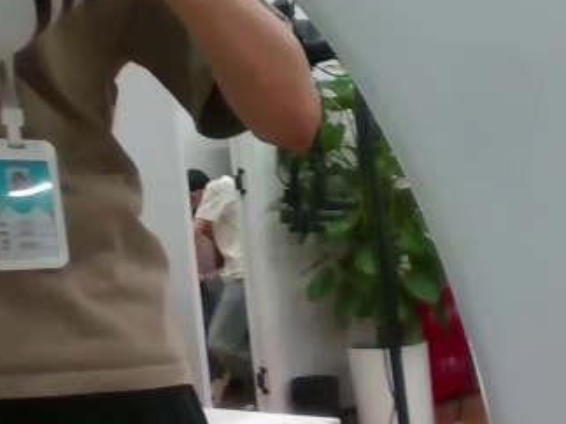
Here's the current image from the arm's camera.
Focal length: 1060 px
### What's the camera depth reading for the spot at pixel (323, 360)? Tell me briefly.
In camera coordinates, the spot at pixel (323, 360) has a depth of 4.36 m.

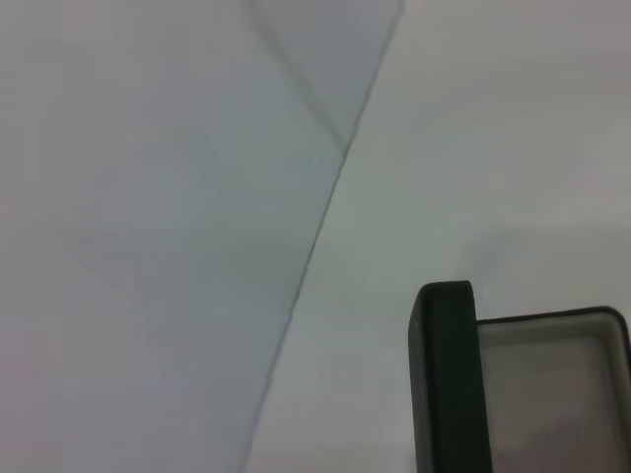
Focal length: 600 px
### What's the camera depth reading for the spot at pixel (165, 195)? Tell me briefly.
In camera coordinates, the spot at pixel (165, 195) has a depth of 0.36 m.

